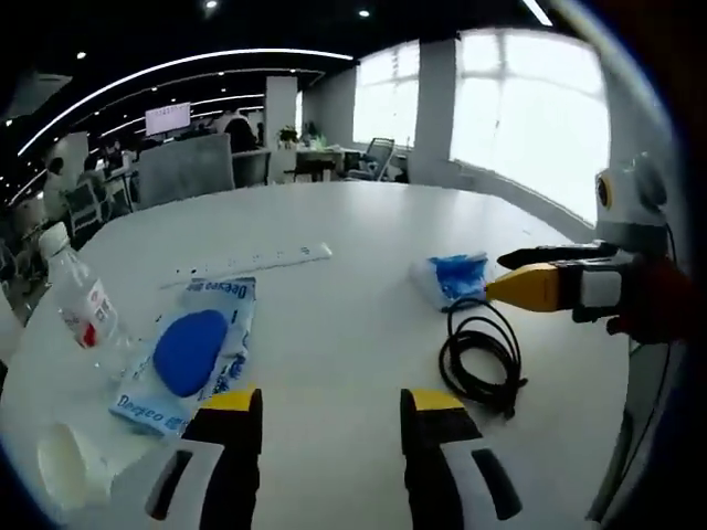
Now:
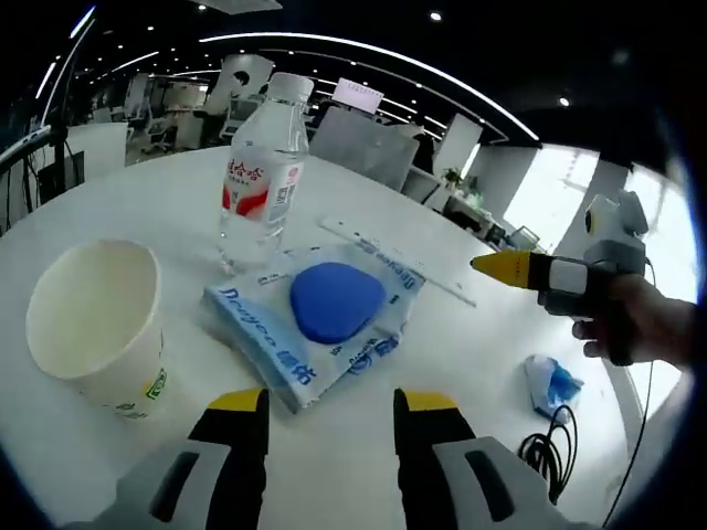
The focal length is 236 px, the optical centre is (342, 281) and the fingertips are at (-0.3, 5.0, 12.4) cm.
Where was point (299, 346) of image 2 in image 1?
[179, 407]
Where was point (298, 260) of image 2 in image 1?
[150, 339]
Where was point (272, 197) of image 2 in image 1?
[95, 323]
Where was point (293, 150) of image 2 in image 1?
[81, 284]
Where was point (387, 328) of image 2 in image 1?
[232, 350]
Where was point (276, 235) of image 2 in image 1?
[121, 339]
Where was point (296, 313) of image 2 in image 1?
[167, 383]
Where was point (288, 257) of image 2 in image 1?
[143, 343]
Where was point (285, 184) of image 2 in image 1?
[96, 308]
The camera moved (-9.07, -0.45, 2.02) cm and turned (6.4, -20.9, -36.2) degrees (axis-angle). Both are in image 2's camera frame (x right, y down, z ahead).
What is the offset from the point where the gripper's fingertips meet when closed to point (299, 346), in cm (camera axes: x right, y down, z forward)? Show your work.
In image 1: (179, 407)
Lens distortion: too large to triangulate
Estimated depth ~ 16.5 cm
Right of the camera ~ -3.1 cm
Down from the camera ~ 4.7 cm
Offset = (right, down, depth) - fingertips = (-3.1, 4.7, 16.5) - (-0.3, 5.0, 12.4) = (-2.8, -0.3, 4.1) cm
Between the fingers? no
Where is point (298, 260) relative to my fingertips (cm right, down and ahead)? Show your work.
In image 1: (150, 339)
Lens distortion: too large to triangulate
Estimated depth ~ 24.4 cm
Right of the camera = (x - centre x) * depth / focal length = (298 - 342) * 24.4 / 236 = -4.5 cm
Down from the camera = (y - centre y) * depth / focal length = (260 - 281) * 24.4 / 236 = -2.2 cm
Offset = (right, down, depth) - fingertips = (-4.5, -2.2, 24.4) - (-0.3, 5.0, 12.4) = (-4.2, -7.2, 12.0) cm
Between the fingers? no
